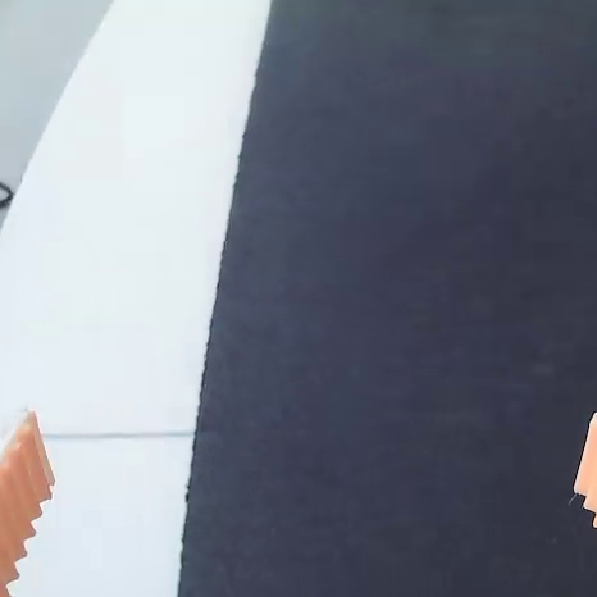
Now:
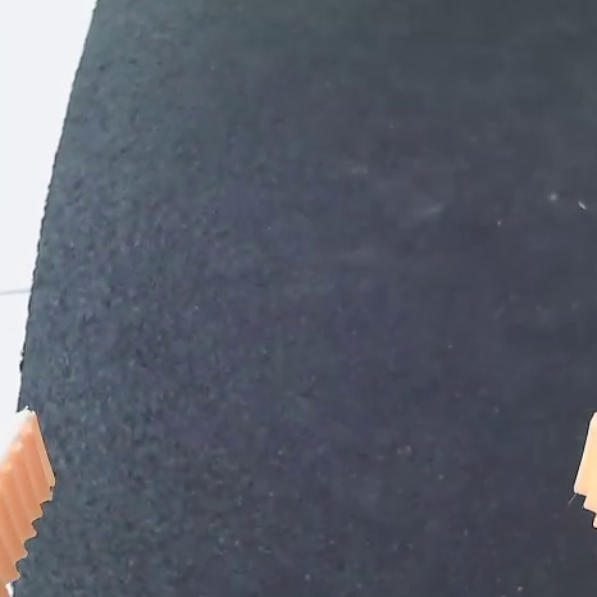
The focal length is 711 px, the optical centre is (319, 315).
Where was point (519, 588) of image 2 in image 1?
out of view
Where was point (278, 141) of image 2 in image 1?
[413, 309]
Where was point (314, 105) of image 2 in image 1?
[443, 276]
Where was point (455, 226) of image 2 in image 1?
[566, 378]
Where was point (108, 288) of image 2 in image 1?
[264, 437]
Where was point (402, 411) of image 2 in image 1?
[522, 537]
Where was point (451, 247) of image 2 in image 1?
[563, 397]
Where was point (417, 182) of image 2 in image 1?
[533, 342]
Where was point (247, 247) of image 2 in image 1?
[389, 403]
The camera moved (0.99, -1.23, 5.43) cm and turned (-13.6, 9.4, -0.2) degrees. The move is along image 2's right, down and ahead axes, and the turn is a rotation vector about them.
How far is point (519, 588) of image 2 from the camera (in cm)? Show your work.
Match in image 1: out of view, so can't triangulate
Depth ≈ 28.8 cm
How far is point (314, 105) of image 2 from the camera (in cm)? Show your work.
Match in image 1: (443, 276)
Lens distortion: too large to triangulate
Depth ≈ 39.7 cm
